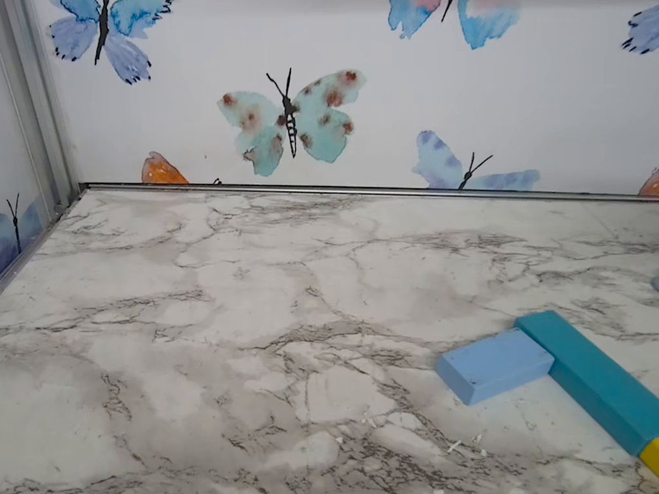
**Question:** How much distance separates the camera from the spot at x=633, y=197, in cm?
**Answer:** The camera is 55.8 cm from the spot at x=633, y=197.

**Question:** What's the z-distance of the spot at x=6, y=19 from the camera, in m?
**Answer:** 0.383 m from the camera.

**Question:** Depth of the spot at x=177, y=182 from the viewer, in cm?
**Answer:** That's 50.4 cm.

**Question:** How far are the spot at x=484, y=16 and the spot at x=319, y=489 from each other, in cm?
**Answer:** My estimate is 41.7 cm.

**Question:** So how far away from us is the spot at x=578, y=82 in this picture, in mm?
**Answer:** Roughly 497 mm from the viewpoint.

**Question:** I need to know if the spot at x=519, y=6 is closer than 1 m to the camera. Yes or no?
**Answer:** Yes.

